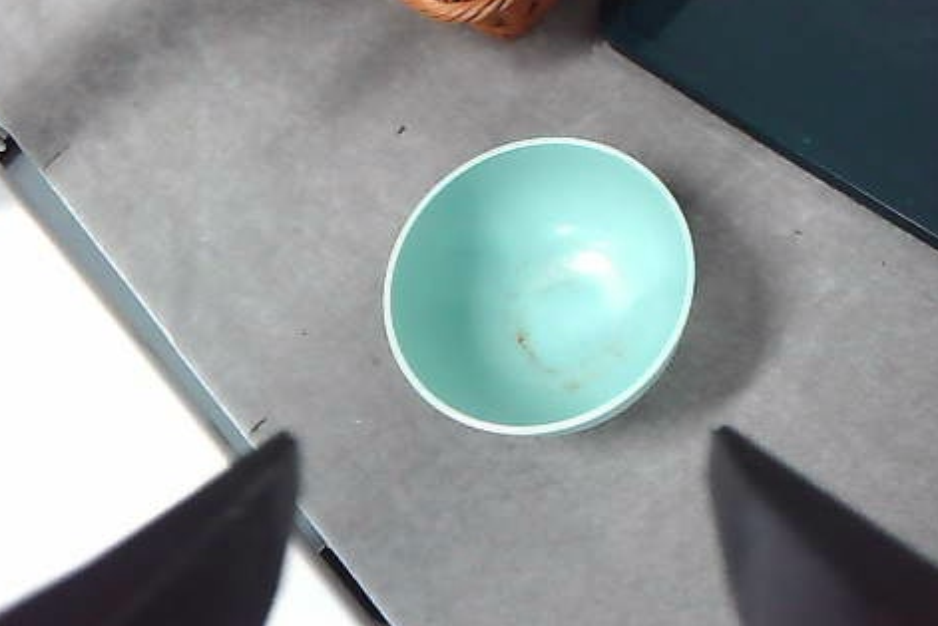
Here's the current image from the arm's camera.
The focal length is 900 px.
Euclidean distance to the dark tray near <893, 14> from fingertips (centimeters): 34.8
the bowl near <538, 290> left or right of hand: right
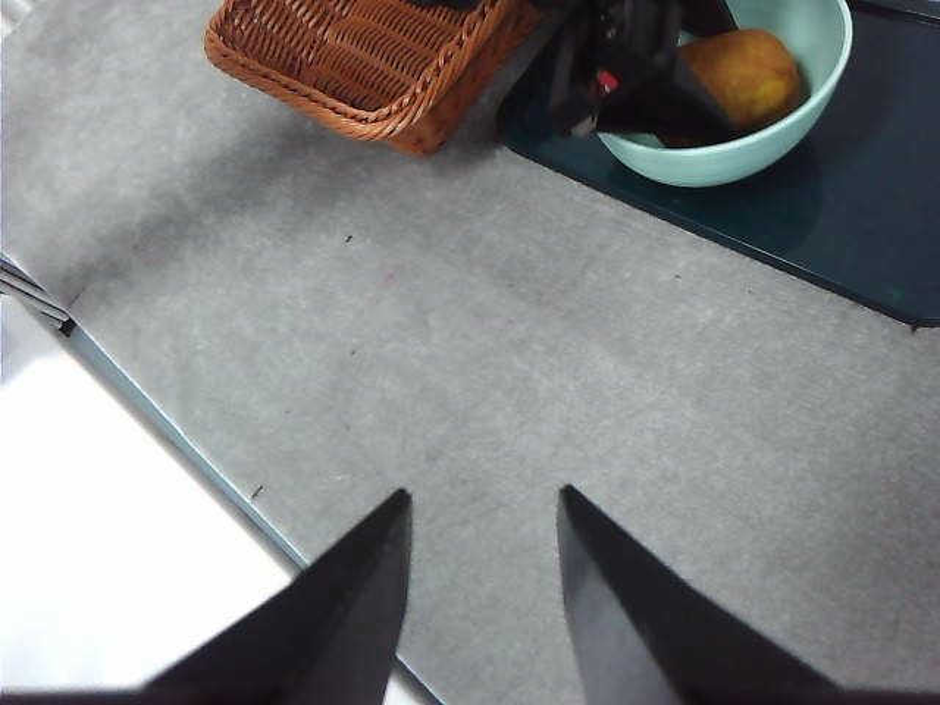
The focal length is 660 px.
Euclidean distance to the brown wicker basket near <384, 69> from fingertips (centimeters): 38.9
the large round teal-green ceramic bowl near <814, 28> left or right of hand: right
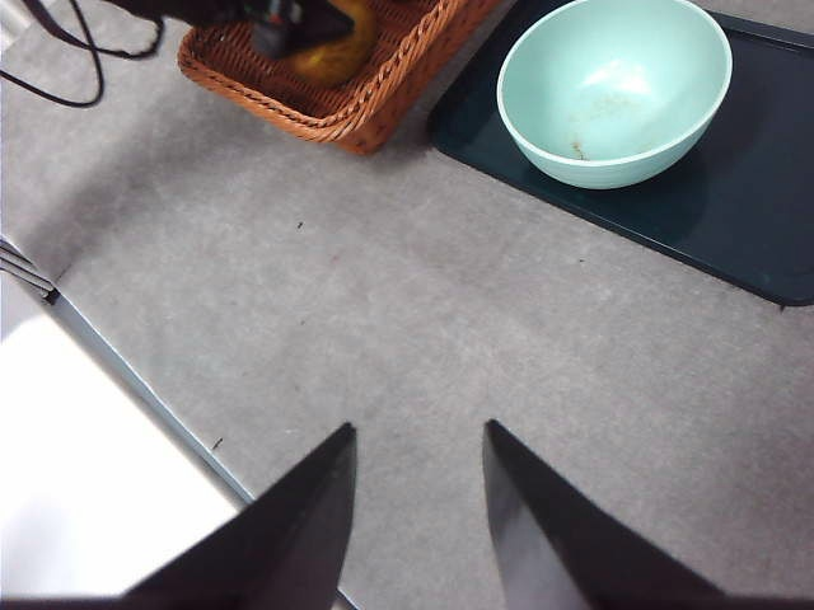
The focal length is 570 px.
Euclidean distance to the brown wicker basket near <354, 115> from fingertips (centimeters): 27.3
the black rectangular tray near <730, 210> left or right of hand: right
